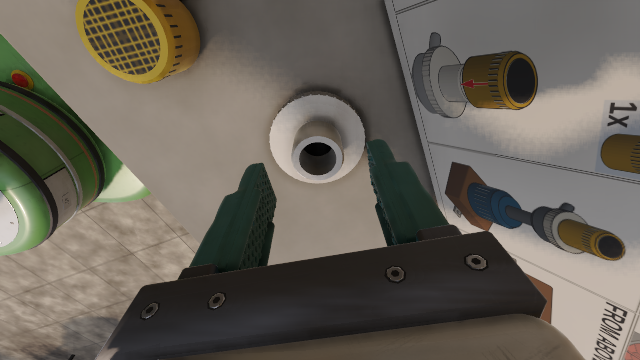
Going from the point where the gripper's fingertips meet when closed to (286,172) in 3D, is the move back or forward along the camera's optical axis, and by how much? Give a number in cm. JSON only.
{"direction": "forward", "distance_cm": 7.8}

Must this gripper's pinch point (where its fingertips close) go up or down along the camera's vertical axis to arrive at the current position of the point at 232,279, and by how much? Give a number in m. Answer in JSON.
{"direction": "down", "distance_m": 0.031}

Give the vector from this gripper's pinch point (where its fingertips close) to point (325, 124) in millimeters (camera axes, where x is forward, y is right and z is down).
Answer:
(48, 5, -39)

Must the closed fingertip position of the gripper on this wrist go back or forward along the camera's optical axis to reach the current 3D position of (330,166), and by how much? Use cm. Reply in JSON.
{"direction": "forward", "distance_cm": 5.0}

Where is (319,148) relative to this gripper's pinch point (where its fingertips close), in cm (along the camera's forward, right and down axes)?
(7.9, 0.0, -2.4)

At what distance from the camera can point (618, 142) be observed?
116mm

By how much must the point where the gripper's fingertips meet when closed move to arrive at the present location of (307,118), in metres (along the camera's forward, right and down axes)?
(0.052, -0.009, -0.044)

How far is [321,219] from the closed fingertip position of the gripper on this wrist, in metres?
0.132

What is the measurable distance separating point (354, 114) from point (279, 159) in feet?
0.243

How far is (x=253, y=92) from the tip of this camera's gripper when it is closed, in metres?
0.099

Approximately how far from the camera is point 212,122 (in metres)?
0.218

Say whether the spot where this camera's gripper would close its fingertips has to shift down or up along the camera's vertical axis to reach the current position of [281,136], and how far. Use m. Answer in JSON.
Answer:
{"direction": "up", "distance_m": 0.031}

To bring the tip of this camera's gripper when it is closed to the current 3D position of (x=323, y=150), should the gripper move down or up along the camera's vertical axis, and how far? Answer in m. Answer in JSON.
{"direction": "up", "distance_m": 0.022}

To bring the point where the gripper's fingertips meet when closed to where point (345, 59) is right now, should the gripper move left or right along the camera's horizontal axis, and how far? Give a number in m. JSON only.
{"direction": "right", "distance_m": 0.020}

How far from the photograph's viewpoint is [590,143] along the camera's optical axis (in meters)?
0.125

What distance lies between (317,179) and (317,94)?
0.065 m

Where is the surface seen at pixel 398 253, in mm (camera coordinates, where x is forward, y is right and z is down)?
(63, 19, 18)

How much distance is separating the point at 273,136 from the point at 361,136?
7.3cm

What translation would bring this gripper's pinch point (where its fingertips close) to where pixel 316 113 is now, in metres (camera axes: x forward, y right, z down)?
(0.050, -0.002, -0.048)

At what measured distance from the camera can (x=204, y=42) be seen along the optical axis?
0.611 feet
